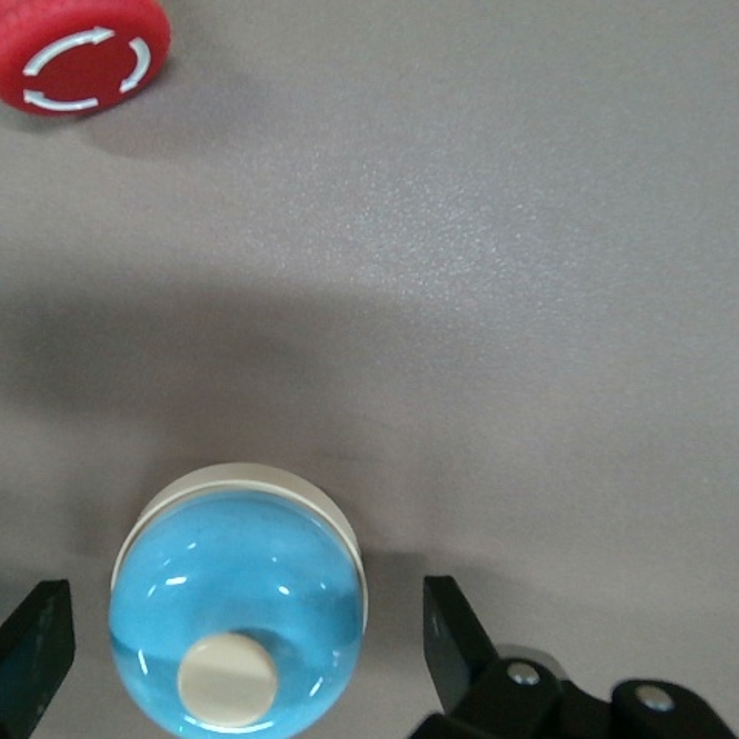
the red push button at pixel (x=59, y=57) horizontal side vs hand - left
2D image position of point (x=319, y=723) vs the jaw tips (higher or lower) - lower
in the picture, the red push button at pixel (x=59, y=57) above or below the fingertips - above
